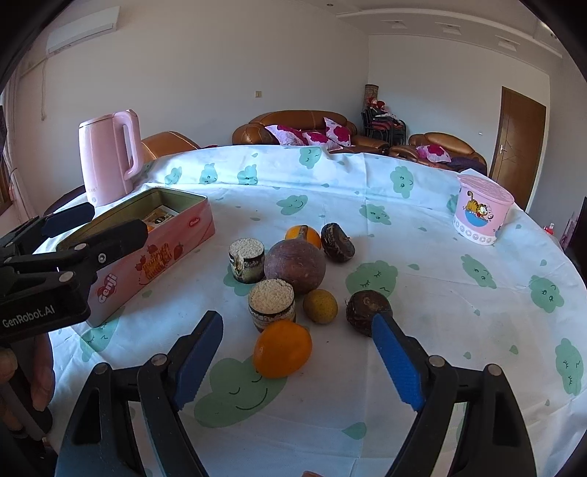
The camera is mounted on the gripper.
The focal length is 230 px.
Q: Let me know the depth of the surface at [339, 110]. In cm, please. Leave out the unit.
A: 319.5
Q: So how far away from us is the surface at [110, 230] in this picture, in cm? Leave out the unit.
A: 8.8
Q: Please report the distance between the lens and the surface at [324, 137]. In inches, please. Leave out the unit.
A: 94.5
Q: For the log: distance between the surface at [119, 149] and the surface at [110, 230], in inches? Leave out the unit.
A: 18.7
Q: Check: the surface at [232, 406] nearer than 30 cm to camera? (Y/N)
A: Y.
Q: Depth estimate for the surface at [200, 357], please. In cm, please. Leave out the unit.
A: 7.7
